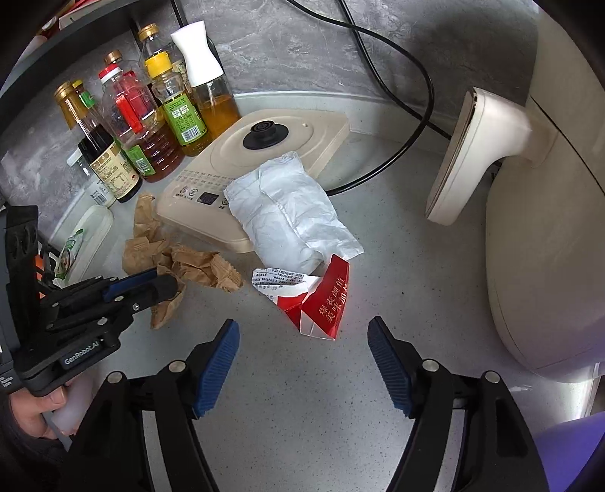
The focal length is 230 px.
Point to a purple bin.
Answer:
(567, 454)

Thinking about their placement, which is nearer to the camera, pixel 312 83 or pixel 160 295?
pixel 160 295

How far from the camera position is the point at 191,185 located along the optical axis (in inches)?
9.04

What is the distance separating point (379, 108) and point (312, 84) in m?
0.10

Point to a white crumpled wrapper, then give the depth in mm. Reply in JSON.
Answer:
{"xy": [287, 212], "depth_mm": 175}

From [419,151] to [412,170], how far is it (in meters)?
0.04

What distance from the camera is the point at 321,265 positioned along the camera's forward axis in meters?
0.18

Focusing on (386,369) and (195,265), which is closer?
(386,369)

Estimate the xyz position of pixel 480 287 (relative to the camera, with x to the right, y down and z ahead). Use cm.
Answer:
(14.5, 2.3, 14.8)

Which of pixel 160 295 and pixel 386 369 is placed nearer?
pixel 386 369

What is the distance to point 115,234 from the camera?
265mm

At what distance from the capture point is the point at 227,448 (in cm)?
12.1

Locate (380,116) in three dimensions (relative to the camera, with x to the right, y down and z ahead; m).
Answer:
(0.097, -0.177, 0.238)

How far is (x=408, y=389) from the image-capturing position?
6.3 cm

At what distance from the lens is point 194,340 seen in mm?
168

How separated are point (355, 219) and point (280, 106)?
228 mm

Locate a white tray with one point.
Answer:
(87, 235)

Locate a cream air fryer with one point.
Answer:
[548, 189]

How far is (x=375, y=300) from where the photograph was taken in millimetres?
163

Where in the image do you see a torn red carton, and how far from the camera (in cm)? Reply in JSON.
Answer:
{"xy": [321, 299], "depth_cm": 15.6}

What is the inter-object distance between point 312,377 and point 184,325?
116 millimetres

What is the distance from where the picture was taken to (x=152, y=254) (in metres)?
0.17
